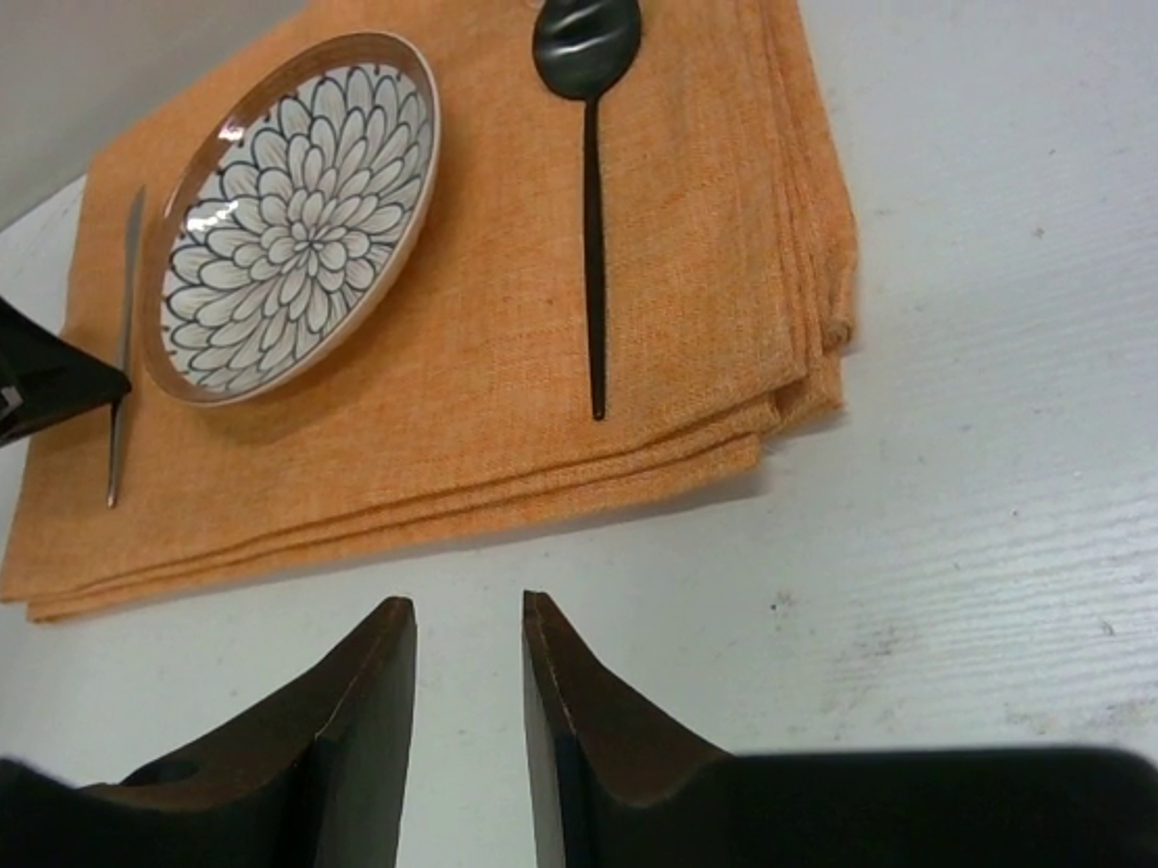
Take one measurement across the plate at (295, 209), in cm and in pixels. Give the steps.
True size ≈ 20.0 cm
Opposite edges: (176, 395), (410, 45)
Size in pixels = √((410 - 176)² + (395 - 45)²) = 421 px
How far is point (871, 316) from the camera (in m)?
0.266
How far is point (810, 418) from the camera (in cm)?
26.4
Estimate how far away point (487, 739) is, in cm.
29.5
